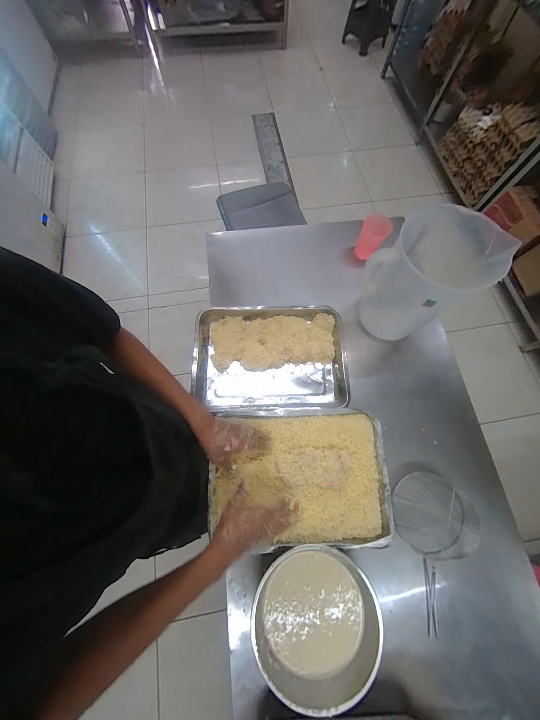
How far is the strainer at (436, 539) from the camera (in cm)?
49.6
